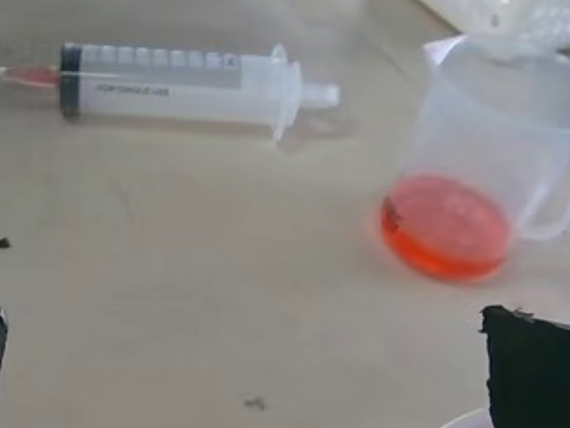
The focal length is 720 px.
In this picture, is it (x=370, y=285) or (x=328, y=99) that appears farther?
(x=328, y=99)

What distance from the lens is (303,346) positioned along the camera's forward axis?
27.2cm

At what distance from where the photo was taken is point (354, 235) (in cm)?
33.0

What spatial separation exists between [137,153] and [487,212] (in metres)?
0.158

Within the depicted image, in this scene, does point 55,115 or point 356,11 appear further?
point 356,11

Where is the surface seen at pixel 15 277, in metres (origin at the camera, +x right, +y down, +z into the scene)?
(-0.105, 0.024, 0.266)

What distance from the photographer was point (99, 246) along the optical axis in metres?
0.289

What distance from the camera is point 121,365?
0.246 metres

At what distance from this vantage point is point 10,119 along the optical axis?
340mm

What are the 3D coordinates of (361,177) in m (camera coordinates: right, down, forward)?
(0.036, -0.017, 0.360)

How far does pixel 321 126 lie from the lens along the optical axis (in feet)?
1.261

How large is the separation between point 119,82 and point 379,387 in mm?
201

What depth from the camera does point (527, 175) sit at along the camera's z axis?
30.8cm

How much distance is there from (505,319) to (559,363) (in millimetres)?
12

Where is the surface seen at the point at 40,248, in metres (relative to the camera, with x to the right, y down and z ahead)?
(-0.099, 0.014, 0.281)

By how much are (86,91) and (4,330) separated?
27.9 cm

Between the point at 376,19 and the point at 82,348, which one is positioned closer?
the point at 82,348

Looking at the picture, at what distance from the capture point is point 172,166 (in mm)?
337

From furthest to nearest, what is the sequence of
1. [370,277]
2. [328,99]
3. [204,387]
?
1. [328,99]
2. [370,277]
3. [204,387]

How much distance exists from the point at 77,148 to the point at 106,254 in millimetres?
71

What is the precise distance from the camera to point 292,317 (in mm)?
282

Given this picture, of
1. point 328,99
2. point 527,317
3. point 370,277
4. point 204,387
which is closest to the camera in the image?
point 527,317
